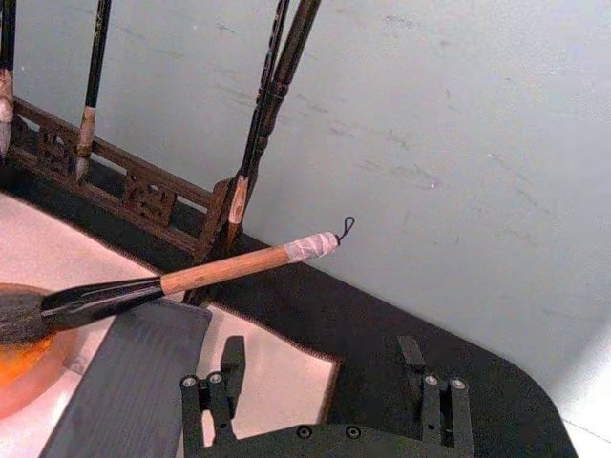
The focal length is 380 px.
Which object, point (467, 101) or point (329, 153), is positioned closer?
point (467, 101)

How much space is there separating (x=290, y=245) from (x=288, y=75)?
0.381 feet

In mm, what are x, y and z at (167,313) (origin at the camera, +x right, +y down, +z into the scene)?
(-93, 57, 256)

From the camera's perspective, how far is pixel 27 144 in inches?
13.39

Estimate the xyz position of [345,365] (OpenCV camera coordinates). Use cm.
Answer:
(3.9, 12.7, 34.9)

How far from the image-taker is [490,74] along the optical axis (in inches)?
14.14

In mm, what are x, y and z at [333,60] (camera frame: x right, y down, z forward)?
(32, -178, 393)

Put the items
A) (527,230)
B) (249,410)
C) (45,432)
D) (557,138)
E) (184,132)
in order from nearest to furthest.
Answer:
(45,432), (249,410), (557,138), (527,230), (184,132)

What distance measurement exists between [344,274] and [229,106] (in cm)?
24.6

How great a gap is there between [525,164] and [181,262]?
1.188ft

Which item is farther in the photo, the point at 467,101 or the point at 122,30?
the point at 122,30

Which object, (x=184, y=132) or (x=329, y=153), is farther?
(x=184, y=132)

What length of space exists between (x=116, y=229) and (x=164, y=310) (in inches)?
6.61

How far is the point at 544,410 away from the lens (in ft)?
1.271

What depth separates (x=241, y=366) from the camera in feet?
0.490

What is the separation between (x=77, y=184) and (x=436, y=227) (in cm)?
36.5

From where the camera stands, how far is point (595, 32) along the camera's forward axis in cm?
32.8

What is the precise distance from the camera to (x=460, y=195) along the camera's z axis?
406 mm

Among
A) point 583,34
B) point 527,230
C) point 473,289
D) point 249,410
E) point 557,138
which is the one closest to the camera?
point 249,410

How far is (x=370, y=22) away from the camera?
0.371 m

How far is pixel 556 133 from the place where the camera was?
0.361 metres

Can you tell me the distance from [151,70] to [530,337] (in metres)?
0.555

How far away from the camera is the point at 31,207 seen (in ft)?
1.204
